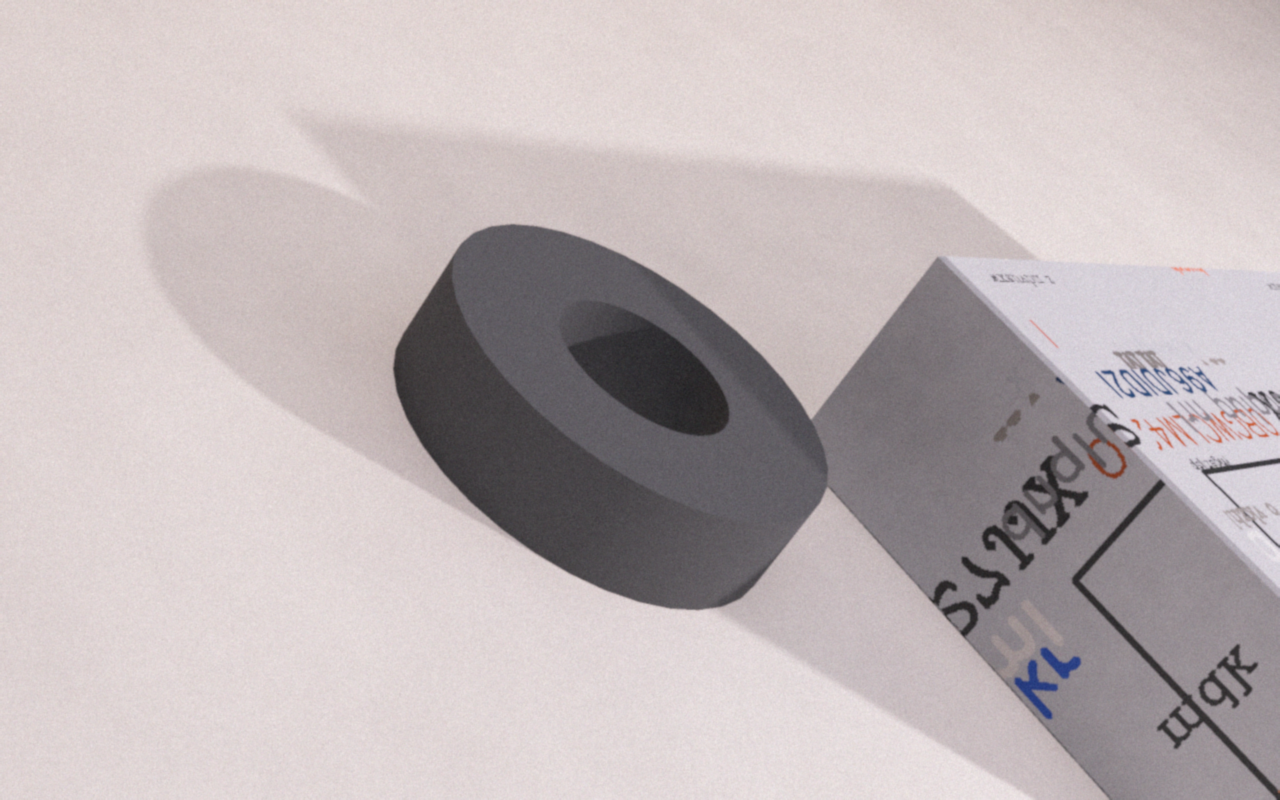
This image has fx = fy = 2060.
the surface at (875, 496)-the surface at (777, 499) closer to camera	The surface at (777, 499)
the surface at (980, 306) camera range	14.0in
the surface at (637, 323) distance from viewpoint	13.5in
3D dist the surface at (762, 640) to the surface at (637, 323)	2.3in
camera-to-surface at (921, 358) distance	14.3in
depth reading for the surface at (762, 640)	12.7in
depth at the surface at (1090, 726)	13.6in
